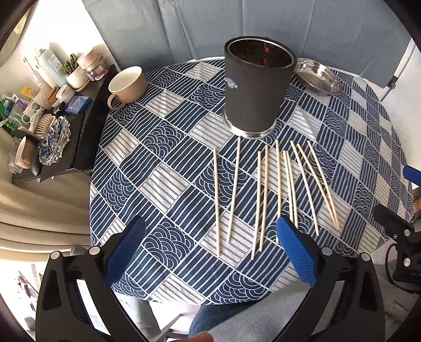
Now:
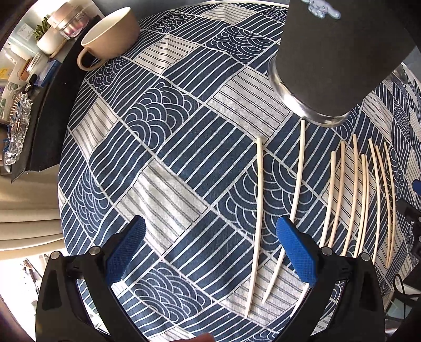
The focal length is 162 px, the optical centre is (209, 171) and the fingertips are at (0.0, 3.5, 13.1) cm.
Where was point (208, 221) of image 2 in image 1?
[190, 190]
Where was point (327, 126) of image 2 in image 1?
[256, 139]
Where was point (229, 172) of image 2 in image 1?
[200, 166]
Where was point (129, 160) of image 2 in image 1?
[147, 164]
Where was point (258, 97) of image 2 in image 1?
[215, 129]
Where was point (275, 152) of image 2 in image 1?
[223, 155]
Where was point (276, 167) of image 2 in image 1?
[224, 162]
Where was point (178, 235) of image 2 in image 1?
[174, 200]
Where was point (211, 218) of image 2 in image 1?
[192, 189]
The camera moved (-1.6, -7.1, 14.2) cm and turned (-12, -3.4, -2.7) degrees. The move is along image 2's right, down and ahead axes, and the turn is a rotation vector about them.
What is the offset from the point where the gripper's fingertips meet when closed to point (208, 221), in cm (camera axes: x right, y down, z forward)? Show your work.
Same point in image 1: (190, 190)
Lens distortion: small
Without the rotation = (190, 190) rotated by (12, 3.4, 2.7) degrees = (200, 155)
Disparity in y = 155 − 221 = -66 px
Pixels from centre = 155 − 171 = -16 px
Depth = (focal length × move down − pixels from centre × move ahead) / disparity = (162 × (-7.1) − (-16) × 14.2) / (-66) = (-1150.2 − (-227.2)) / (-66) = -923 / (-66) = 14.0 cm
Right of the camera ≈ -0.2 cm
Down from the camera ≈ 4.5 cm
Offset = (right, down, depth) − fingertips = (-0.2, 4.5, 14.0) − (0.0, 3.5, 13.1) = (-0.2, 1.0, 0.9) cm
Between the fingers? maybe
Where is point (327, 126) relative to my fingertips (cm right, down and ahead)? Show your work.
Same point in image 1: (256, 139)
Lens distortion: too large to triangulate
Depth by eye ≈ 13.7 cm
Right of the camera ≈ 12.7 cm
Down from the camera ≈ -4.8 cm
Offset = (right, down, depth) − fingertips = (12.7, -4.8, 13.7) − (0.0, 3.5, 13.1) = (12.7, -8.3, 0.6) cm
Between the fingers? no
